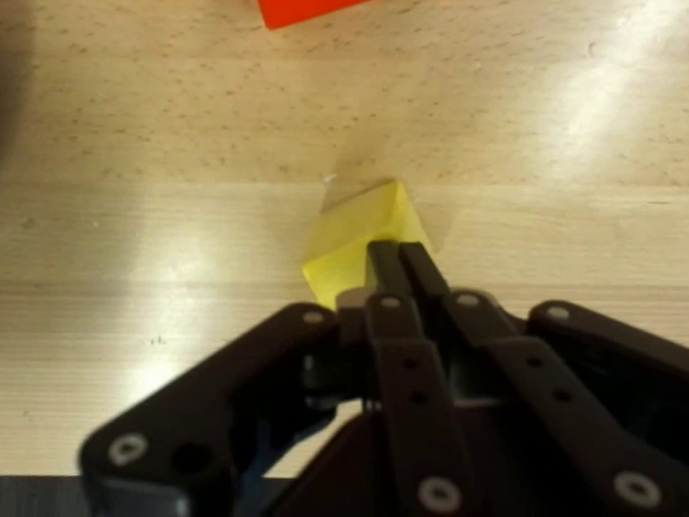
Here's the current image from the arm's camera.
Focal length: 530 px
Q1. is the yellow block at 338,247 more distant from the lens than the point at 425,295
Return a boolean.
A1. True

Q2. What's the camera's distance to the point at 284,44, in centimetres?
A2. 16.8 cm.

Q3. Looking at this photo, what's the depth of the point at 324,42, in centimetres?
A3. 16.9 cm.

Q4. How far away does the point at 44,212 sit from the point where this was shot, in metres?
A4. 0.193 m.

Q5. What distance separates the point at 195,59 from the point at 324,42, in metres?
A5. 0.042 m.

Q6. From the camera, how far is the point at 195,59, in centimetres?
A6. 16.9 cm.

